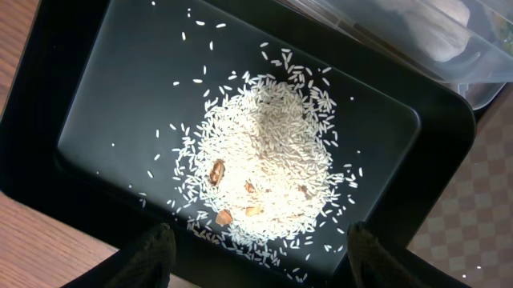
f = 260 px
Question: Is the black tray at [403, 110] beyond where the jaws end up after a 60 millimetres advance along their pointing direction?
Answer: Yes.

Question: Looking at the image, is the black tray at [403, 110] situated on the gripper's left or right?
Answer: Right.

